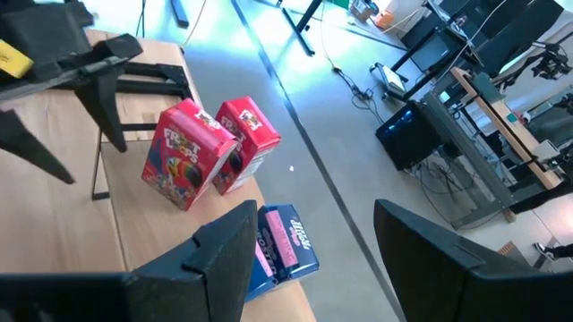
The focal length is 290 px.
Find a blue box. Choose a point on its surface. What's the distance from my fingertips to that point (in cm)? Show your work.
Where the fingertips would meet: pixel (320, 210), depth ≈ 10.9 cm
Blue box: pixel (283, 241), depth ≈ 27.2 cm
Forward = object depth − fingertip depth = 27.2 − 10.9 = 16.3 cm
Right of the fingertips ≈ -1.9 cm
Down from the fingertips ≈ 5.7 cm
Distance = √(forward² + right² + down²) = √(16.3² + (-1.9)² + 5.7²) = 17.4 cm
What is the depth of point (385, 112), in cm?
334.7
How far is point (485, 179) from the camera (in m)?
2.445
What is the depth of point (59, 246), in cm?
40.1
